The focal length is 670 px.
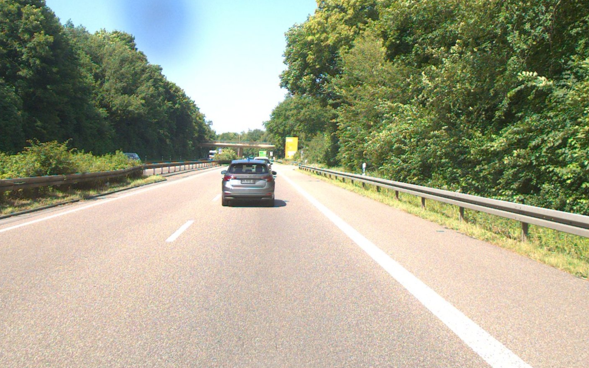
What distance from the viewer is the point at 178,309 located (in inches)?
269

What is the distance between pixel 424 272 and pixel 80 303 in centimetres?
459

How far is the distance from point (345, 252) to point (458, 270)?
226 cm

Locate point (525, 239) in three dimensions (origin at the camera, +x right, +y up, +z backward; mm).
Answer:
(4289, -984, -12581)

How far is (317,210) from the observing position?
1995 cm

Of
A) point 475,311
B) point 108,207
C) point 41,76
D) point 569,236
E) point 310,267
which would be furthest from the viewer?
point 41,76

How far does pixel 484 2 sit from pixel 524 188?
4.55m

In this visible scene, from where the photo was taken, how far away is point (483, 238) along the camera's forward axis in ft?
42.8

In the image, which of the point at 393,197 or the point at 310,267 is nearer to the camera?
the point at 310,267

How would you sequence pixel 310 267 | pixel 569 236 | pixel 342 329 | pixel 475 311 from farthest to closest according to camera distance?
pixel 569 236, pixel 310 267, pixel 475 311, pixel 342 329

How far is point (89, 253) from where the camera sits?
10.8 meters

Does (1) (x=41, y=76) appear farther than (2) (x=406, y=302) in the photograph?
Yes

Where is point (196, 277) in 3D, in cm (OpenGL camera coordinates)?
(-126, -115, -867)

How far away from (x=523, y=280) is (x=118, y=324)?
17.1 feet

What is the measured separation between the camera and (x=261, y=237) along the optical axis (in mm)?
12999

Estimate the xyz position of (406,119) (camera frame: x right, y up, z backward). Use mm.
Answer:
(4712, 2603, -28219)

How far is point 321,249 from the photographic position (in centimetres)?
1137

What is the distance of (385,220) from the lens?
662 inches

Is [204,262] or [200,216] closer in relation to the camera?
[204,262]

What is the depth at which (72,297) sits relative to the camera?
740 centimetres

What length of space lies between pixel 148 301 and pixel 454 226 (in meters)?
9.61

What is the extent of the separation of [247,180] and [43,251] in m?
9.69

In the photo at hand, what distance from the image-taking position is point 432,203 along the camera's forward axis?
2087 centimetres
